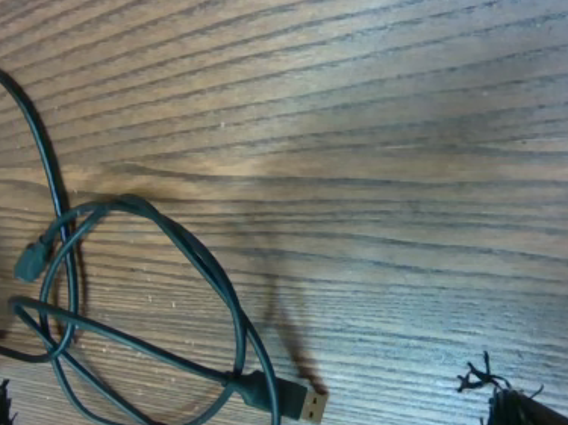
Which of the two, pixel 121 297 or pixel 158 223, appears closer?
pixel 158 223

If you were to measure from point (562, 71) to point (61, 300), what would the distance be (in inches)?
9.33

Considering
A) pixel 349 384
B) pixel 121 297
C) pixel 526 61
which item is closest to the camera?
pixel 526 61

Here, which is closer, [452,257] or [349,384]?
[452,257]

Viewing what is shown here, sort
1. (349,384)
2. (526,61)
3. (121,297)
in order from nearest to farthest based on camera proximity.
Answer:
(526,61) < (349,384) < (121,297)

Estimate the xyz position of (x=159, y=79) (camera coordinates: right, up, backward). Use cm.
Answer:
(-5.0, 5.3, -19.6)

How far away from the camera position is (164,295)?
0.225 metres

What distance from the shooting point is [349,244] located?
190mm

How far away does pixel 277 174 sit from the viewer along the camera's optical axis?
191 millimetres

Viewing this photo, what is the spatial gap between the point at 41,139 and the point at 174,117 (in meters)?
0.070

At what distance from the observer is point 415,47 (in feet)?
0.541

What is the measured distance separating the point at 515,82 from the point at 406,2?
0.042 metres

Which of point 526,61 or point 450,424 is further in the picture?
point 450,424

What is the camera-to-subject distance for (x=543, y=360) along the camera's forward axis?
7.10 inches

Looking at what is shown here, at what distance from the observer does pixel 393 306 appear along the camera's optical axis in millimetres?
192

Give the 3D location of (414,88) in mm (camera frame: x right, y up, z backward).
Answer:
(43, 41, -168)

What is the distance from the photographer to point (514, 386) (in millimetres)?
186

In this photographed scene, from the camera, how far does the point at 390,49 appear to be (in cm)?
16.7

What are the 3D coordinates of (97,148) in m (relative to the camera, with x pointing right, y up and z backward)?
(-0.083, 0.028, -0.214)

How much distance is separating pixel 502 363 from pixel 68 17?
8.61 inches

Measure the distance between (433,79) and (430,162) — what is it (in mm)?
27

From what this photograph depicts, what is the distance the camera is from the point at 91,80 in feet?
0.673

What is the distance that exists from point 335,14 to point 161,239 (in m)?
0.117
